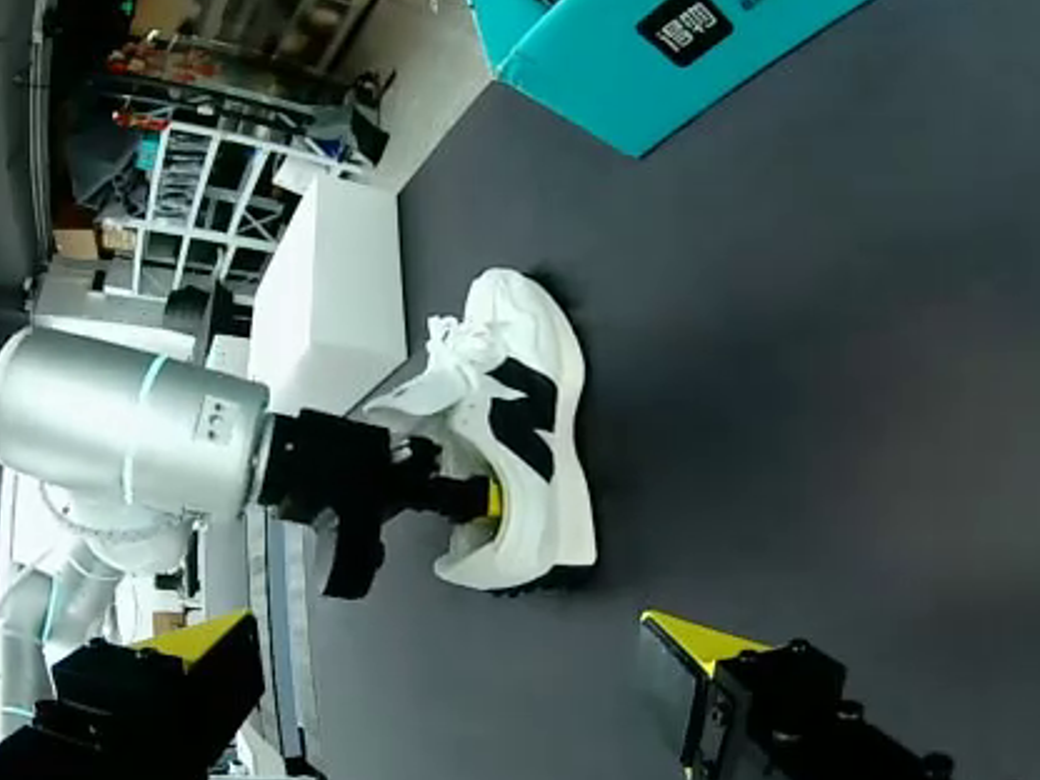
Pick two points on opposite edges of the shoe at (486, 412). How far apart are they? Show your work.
Physical size ≈ 22.8 cm
Edges: (444, 318), (558, 569)
Size in the image = √((558 - 444)² + (569 - 318)²) = 276 px
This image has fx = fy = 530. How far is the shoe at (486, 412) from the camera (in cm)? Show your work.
Depth = focal length × physical size / size in the image = 530 × 22.8 / 276 = 43.8 cm
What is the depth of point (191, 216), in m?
3.52
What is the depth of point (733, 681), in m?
0.07
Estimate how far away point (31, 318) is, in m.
3.85
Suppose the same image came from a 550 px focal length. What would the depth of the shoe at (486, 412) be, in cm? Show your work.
Depth = focal length × physical size / size in the image = 550 × 22.8 / 276 = 45.4 cm
